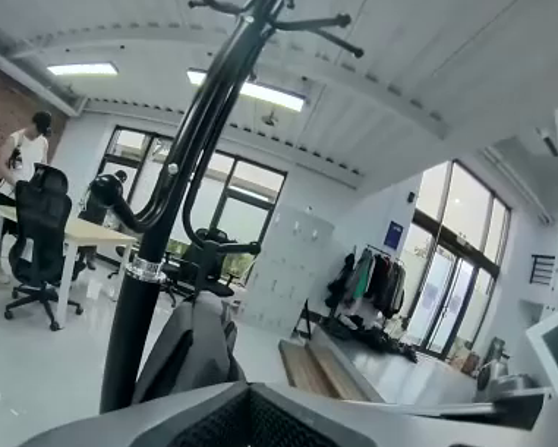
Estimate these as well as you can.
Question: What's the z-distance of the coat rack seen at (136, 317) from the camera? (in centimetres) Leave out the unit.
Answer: 21.4

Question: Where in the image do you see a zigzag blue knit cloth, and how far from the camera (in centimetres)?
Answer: Not in the image

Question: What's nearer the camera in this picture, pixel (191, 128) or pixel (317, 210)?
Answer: pixel (191, 128)

